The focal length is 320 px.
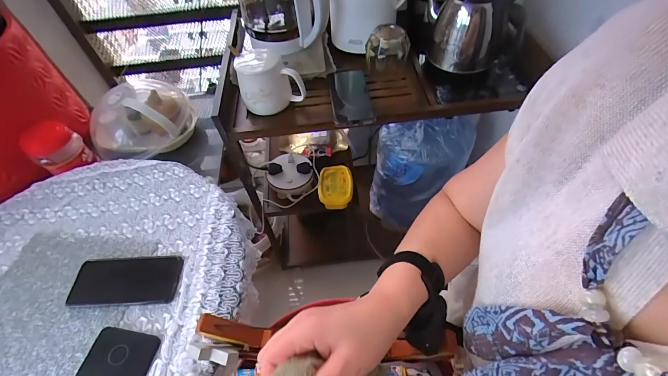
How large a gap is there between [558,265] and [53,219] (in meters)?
0.80

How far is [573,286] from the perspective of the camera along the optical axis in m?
0.21

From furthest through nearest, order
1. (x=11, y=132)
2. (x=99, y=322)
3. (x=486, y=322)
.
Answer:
(x=11, y=132) → (x=99, y=322) → (x=486, y=322)

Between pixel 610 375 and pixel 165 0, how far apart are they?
1206 millimetres

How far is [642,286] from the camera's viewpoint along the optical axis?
18.2 cm

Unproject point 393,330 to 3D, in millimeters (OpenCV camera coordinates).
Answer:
(53, 127, 285)

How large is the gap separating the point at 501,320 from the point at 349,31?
33.54 inches

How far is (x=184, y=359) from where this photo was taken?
439 mm

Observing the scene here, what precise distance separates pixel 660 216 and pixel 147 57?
1.34 metres

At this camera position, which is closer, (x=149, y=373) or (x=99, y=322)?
(x=149, y=373)

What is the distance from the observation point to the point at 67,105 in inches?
31.51

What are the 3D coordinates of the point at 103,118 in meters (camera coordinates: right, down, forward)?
(-0.554, -0.167, 0.777)

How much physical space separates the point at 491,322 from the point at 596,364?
7.3 cm

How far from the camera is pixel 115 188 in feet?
2.15

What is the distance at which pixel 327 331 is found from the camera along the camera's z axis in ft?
0.88

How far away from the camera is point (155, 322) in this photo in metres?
0.49

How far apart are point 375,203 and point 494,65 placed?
678 millimetres

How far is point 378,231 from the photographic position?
3.853 ft

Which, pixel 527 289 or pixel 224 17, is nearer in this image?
pixel 527 289

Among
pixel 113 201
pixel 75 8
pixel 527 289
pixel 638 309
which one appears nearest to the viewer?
pixel 638 309

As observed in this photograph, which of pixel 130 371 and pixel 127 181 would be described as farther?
pixel 127 181

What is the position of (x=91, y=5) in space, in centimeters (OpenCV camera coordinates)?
(-69.8, -52.5, 93.0)

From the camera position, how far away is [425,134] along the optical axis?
88.6 centimetres
